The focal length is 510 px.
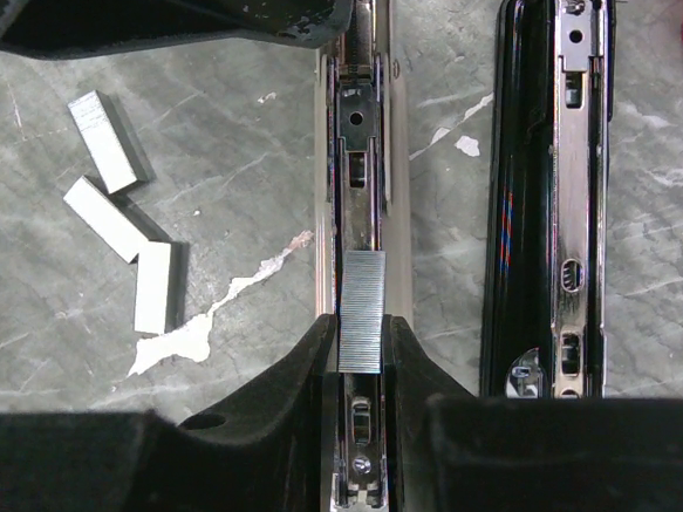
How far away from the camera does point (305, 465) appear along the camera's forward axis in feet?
0.258

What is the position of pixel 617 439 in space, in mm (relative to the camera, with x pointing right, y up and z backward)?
(18, -12, -31)

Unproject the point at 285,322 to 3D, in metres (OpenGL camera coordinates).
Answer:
(-0.020, -0.025, -0.190)

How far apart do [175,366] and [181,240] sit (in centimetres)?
4.7

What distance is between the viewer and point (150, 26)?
3.76 inches

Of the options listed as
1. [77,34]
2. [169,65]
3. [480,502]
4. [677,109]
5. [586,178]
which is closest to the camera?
[480,502]

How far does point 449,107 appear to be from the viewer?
0.585ft

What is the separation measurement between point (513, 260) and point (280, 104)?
0.099m

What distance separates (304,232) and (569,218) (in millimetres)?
91

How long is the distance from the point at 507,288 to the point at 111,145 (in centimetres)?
14.8

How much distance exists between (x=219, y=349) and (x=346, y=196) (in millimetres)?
78

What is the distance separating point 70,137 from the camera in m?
0.198

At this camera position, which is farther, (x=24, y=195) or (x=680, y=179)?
(x=24, y=195)

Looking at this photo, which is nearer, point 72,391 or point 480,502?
point 480,502

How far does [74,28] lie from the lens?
0.085m

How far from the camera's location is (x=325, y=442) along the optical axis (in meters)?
0.104

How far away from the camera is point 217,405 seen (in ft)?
0.279

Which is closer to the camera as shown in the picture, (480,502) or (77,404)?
(480,502)

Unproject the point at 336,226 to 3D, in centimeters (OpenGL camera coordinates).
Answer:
(-0.1, 0.9, -16.1)

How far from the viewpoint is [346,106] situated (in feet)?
0.525

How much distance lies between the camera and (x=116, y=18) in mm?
91

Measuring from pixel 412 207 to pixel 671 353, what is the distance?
0.106 meters

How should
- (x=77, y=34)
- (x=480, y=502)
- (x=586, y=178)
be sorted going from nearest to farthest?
(x=480, y=502), (x=77, y=34), (x=586, y=178)
